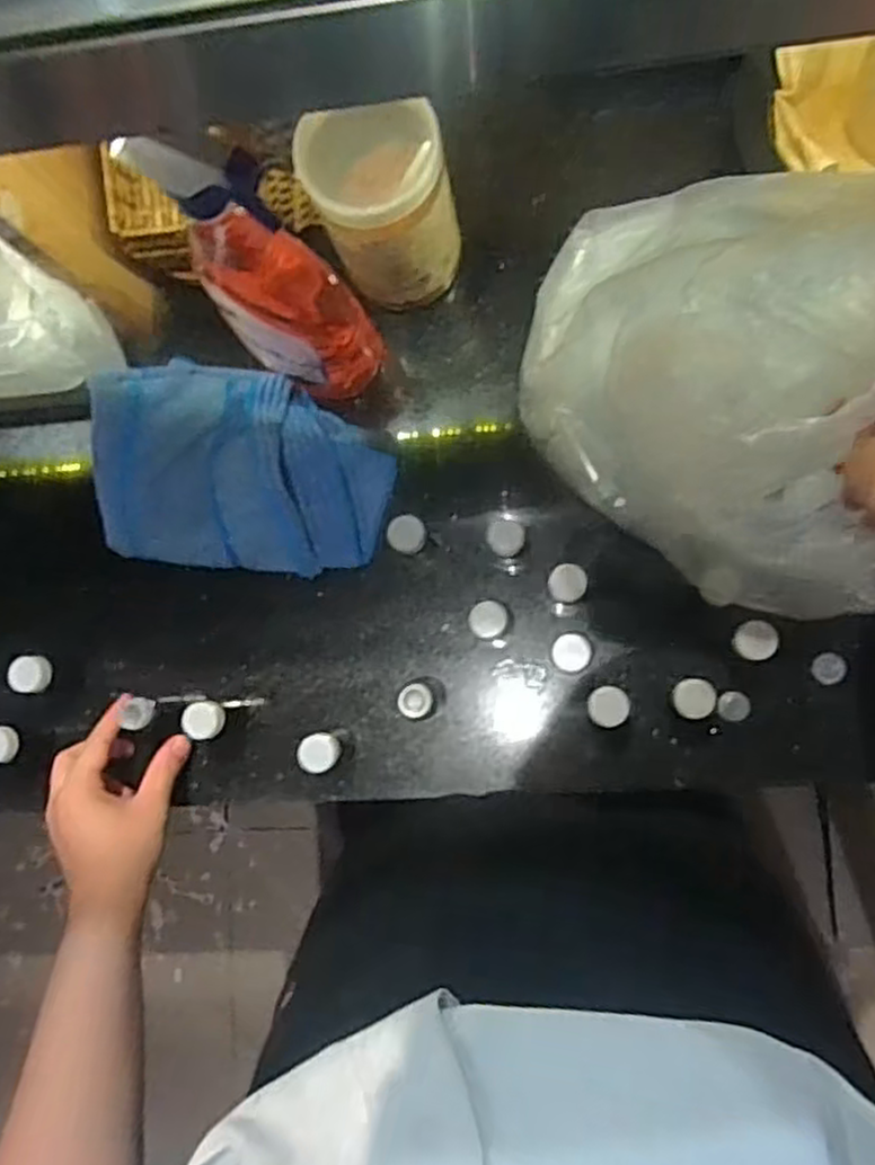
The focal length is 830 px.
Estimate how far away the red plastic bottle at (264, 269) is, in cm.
51.2
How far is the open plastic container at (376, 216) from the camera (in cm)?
57.4
